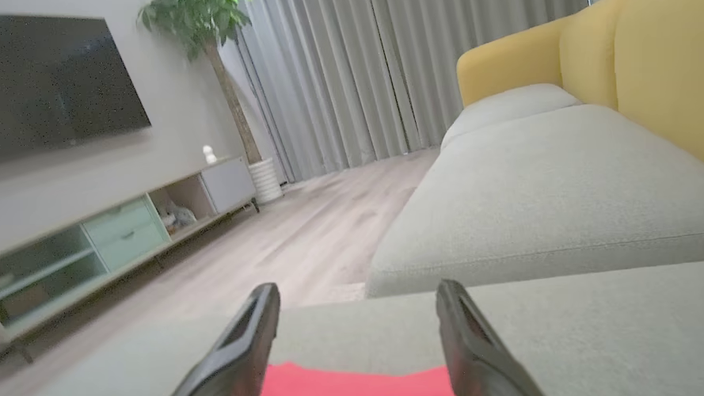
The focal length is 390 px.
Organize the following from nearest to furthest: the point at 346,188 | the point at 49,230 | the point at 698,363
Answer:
the point at 698,363 → the point at 49,230 → the point at 346,188

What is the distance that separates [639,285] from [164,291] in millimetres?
2135

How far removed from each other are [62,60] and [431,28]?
262.3 cm

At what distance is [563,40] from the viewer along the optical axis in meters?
2.22

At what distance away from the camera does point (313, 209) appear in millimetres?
2720

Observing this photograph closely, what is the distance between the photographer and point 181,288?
77.43 inches

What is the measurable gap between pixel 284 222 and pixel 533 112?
5.429 feet

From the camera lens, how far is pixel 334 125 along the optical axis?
13.013 ft

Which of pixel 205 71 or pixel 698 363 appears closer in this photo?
pixel 698 363

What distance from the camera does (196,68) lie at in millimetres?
3439

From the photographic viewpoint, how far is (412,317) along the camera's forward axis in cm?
37.0

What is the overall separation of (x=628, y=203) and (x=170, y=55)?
3.42 meters

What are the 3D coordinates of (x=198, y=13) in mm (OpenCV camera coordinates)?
(-1150, -1364, 3150)

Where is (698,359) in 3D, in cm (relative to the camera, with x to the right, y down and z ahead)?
(21.3, 9.8, 22.0)

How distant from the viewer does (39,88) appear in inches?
85.61

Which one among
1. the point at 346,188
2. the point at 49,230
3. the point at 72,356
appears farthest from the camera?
the point at 346,188

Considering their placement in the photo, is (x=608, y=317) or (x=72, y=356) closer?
(x=608, y=317)

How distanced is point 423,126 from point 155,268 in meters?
2.51

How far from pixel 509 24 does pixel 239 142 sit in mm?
2445

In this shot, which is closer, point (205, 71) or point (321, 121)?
point (205, 71)

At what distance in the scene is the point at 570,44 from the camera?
77.58 inches

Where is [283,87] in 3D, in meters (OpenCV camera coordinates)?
(-0.664, -1.061, 4.030)

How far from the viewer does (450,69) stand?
11.376 feet
